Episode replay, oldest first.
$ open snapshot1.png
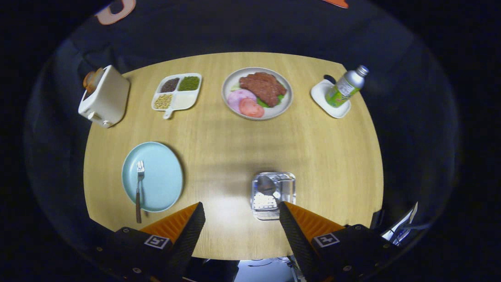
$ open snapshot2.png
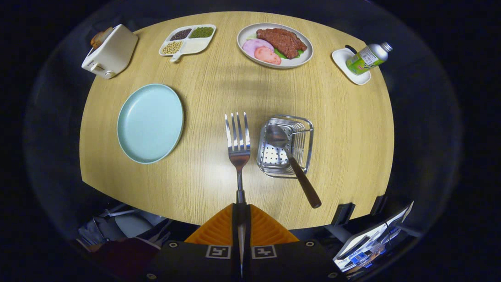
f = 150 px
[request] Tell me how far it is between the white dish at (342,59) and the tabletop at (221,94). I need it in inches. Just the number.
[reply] 15.7
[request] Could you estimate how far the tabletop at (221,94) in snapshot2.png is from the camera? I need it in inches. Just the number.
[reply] 12.6
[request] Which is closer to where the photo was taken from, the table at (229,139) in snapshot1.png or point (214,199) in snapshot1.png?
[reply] point (214,199) in snapshot1.png
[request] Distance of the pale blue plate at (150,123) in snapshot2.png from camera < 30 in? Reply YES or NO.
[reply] YES
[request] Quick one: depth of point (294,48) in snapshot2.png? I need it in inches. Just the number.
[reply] 12.1
